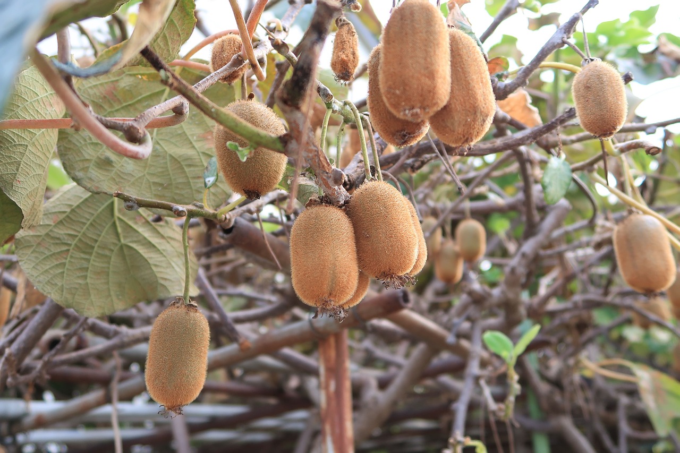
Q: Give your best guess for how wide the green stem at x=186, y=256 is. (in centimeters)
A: around 0.3 cm
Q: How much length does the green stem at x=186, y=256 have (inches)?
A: around 2.3 in
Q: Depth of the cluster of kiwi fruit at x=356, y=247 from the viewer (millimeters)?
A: around 534 mm
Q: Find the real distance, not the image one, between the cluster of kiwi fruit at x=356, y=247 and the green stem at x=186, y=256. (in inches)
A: around 4.6 in
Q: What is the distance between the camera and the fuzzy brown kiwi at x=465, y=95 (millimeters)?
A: around 508 mm
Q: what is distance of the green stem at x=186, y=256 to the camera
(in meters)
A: around 0.577 m
